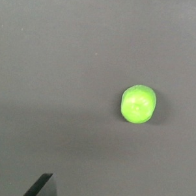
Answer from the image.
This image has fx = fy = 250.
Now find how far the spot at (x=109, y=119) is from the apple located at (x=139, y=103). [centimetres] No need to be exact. About 11 cm apart.
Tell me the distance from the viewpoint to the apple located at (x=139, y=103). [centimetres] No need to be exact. Approximately 47 cm.
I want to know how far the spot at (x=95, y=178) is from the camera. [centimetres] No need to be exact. Its depth is about 59 cm.
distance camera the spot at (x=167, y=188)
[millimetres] Somewhere near 561 mm.
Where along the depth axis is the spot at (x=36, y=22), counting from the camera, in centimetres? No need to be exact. Somewhere near 55 cm.
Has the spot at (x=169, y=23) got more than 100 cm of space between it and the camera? no
